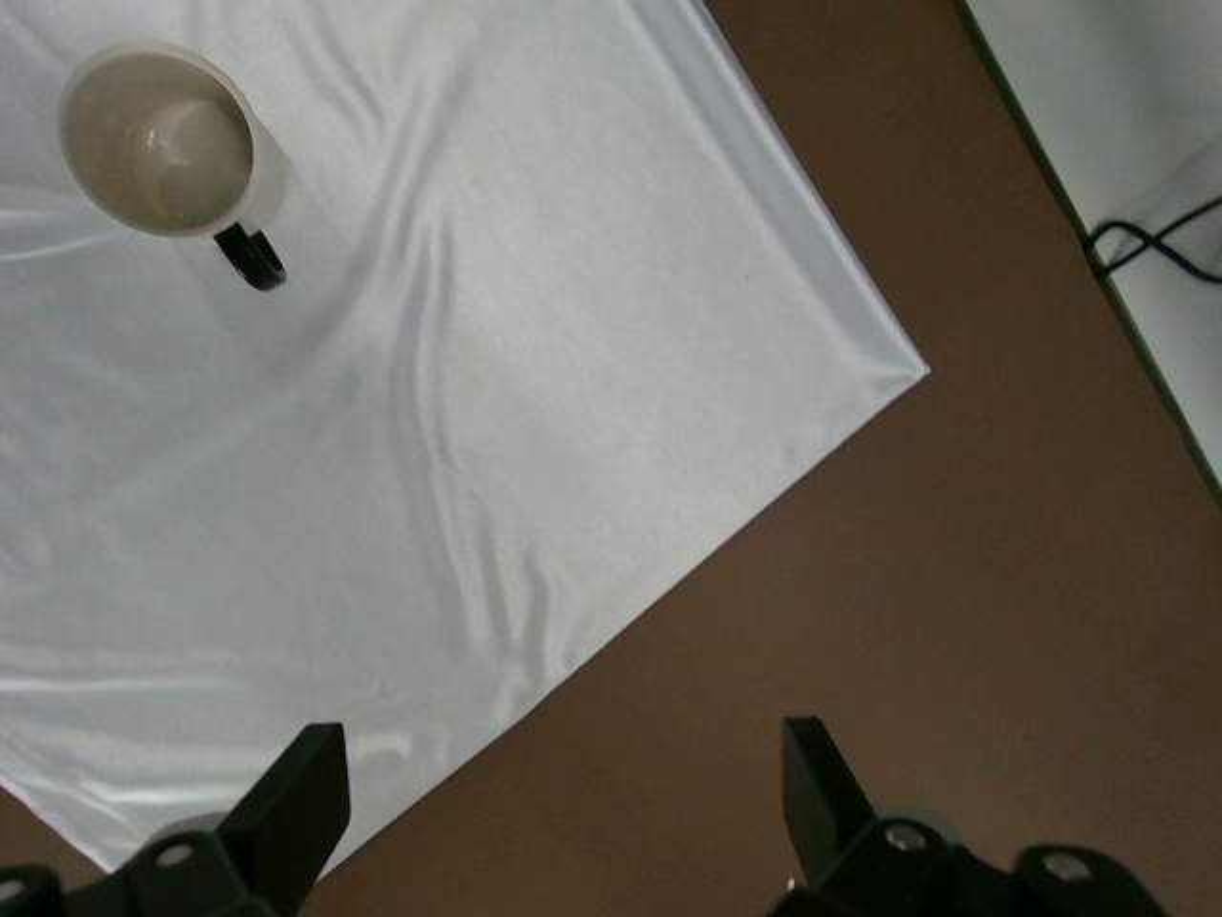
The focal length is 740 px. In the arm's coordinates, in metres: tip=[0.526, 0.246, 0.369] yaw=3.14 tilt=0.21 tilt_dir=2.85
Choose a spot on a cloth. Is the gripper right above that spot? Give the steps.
Cloth: pixel (371, 495)
Spot straight below the gripper: (489, 457)
Error right in the picture ≈ -0.082 m
Error up in the picture ≈ -0.022 m
Picture right, in the arm's axes = (cos(yaw), sin(yaw)) = (cos(3.14), sin(3.14)) = (-1.000, 0.002)
Picture up, in the arm's axes = (-sin(yaw), cos(yaw)) = (-0.002, -1.000)
Move = error right * picture right + error up * picture up = -0.082 * (-1.000, 0.002) + (-0.022) * (-0.002, -1.000) = (0.082, 0.022) m
Target = tip + move = (0.526, 0.246) + (0.082, 0.022) = (0.608, 0.268) m
Length of the move = sqrt(0.082^2 + 0.022^2) = 0.085 m
Lined up (within 0.02 m)? 0.085 >= 0.02, so no
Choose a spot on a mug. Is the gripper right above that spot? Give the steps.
Mug: pixel (167, 148)
Spot straight below the gripper: (489, 457)
Error right in the picture ≈ -0.183 m
Error up in the picture ≈ 0.200 m
Picture right, in the arm's axes = (cos(yaw), sin(yaw)) = (cos(3.14), sin(3.14)) = (-1.000, 0.002)
Picture up, in the arm's axes = (-sin(yaw), cos(yaw)) = (-0.002, -1.000)
Move = error right * picture right + error up * picture up = -0.183 * (-1.000, 0.002) + 0.200 * (-0.002, -1.000) = (0.183, -0.200) m
Target = tip + move = (0.526, 0.246) + (0.183, -0.200) = (0.709, 0.046) m
Length of the move = sqrt(0.183^2 + (-0.200)^2) = 0.271 m
Lined up (within 0.02 m)? 0.271 >= 0.02, so no
